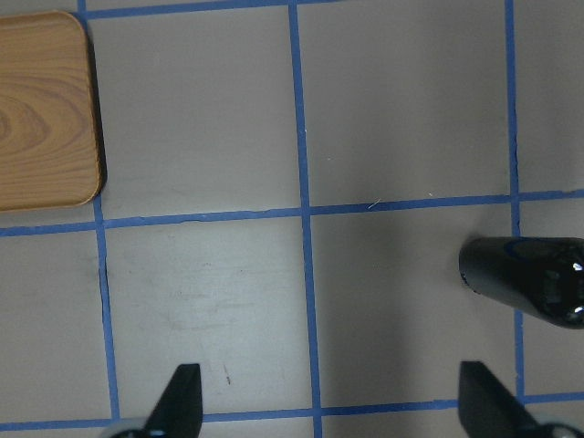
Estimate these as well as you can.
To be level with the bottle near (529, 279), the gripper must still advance 18.5 cm.
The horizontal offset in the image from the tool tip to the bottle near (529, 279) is 18.1 cm right.
